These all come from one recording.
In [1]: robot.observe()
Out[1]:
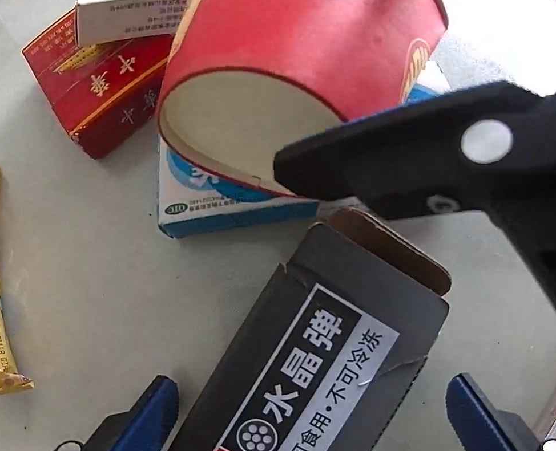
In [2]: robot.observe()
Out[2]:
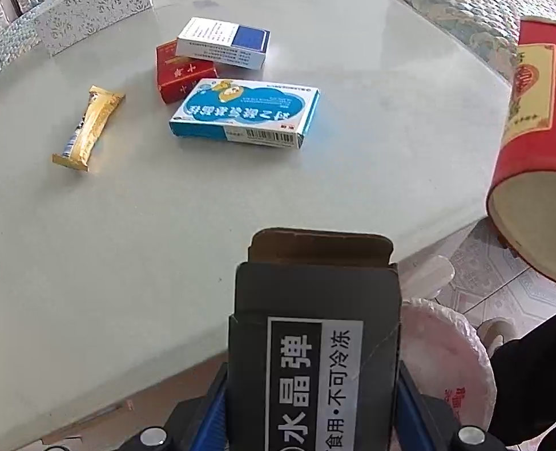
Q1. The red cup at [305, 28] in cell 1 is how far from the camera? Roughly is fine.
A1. The estimated depth of the red cup at [305, 28] in cell 1 from the camera is 6 centimetres.

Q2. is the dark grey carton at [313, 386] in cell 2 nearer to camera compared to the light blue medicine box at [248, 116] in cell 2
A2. yep

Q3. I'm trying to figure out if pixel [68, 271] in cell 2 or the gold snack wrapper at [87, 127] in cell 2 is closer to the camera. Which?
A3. Of the two, pixel [68, 271] in cell 2 and the gold snack wrapper at [87, 127] in cell 2, the one nearest the camera is pixel [68, 271] in cell 2.

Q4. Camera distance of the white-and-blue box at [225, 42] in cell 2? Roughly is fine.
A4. The distance from the camera to the white-and-blue box at [225, 42] in cell 2 is 30 centimetres.

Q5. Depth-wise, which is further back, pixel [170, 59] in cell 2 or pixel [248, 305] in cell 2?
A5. Looking at pixel [170, 59] in cell 2 and pixel [248, 305] in cell 2, the one further back is pixel [170, 59] in cell 2.

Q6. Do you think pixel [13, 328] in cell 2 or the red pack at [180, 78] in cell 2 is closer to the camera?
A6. Looking at pixel [13, 328] in cell 2 and the red pack at [180, 78] in cell 2, what sits nearer the lens is pixel [13, 328] in cell 2.

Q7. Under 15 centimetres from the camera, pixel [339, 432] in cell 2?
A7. yep

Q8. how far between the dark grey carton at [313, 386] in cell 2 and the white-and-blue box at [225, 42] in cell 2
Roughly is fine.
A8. distance from the dark grey carton at [313, 386] in cell 2 to the white-and-blue box at [225, 42] in cell 2 is roughly 31 centimetres

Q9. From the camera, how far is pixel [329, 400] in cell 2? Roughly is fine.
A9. Judging by eye, pixel [329, 400] in cell 2 is 9 centimetres from the camera.

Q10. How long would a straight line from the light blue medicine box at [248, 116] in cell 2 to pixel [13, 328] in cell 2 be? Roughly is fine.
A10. The vector from the light blue medicine box at [248, 116] in cell 2 to pixel [13, 328] in cell 2 has a length of 26 centimetres.

